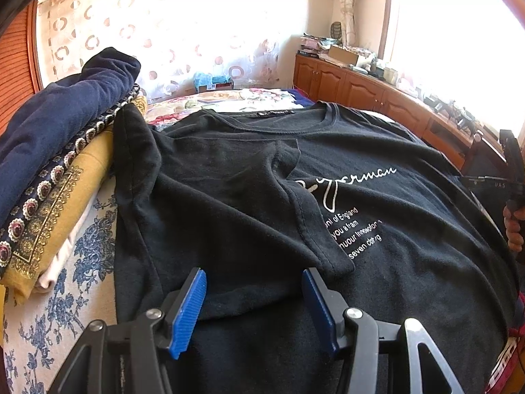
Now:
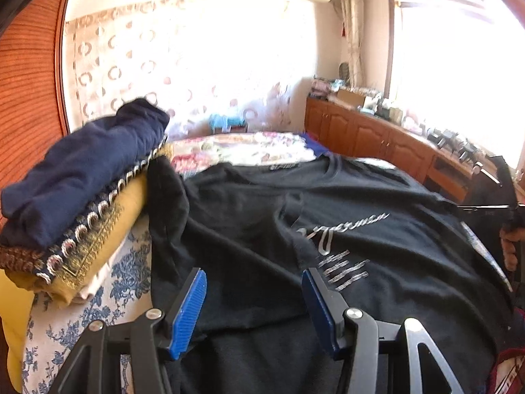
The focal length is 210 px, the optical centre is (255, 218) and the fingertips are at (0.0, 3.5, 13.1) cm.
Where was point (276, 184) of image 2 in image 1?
[266, 130]
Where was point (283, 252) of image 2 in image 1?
[279, 209]
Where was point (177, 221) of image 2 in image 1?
[145, 177]
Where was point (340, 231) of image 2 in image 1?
[347, 183]
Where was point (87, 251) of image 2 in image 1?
[40, 229]
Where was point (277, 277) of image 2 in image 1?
[269, 242]
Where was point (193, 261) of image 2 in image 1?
[163, 226]
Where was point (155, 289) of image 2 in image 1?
[118, 267]
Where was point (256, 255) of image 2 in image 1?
[243, 215]
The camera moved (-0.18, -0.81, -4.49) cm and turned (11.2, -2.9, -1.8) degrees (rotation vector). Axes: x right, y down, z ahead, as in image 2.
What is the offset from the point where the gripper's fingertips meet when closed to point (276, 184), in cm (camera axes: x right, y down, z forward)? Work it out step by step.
Same point in image 1: (266, 130)
Lens distortion: small
Corrected for the turn = (266, 130) rotated by (-11.2, 2.9, 1.8) degrees = (278, 175)
Shift in y = 175 − 184 = -9 px, too small to triangulate
Estimated depth ≈ 30.0 cm
Right of the camera = (x − centre x) × depth / focal length = (276 − 255) × 30.0 / 210 = 3.0 cm
Down from the camera = (y − centre y) × depth / focal length = (184 − 218) × 30.0 / 210 = -4.9 cm
Offset = (right, down, depth) − fingertips = (3.0, -4.9, 30.0) − (0.0, 3.5, 13.1) = (3.0, -8.4, 16.9) cm
Between the fingers? no
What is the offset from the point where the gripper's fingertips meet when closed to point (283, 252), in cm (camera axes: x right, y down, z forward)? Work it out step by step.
Same point in image 1: (279, 209)
Lens distortion: small
Corrected for the turn = (279, 209) rotated by (-11.2, 2.9, 1.8) degrees = (290, 251)
Shift in x = 290 − 283 = 7 px, too small to triangulate
Estimated depth ≈ 18.9 cm
Right of the camera = (x − centre x) × depth / focal length = (283 − 255) × 18.9 / 210 = 2.5 cm
Down from the camera = (y − centre y) × depth / focal length = (252 − 218) × 18.9 / 210 = 3.1 cm
Offset = (right, down, depth) − fingertips = (2.5, 3.1, 18.9) − (0.0, 3.5, 13.1) = (2.5, -0.4, 5.8) cm
Between the fingers? no
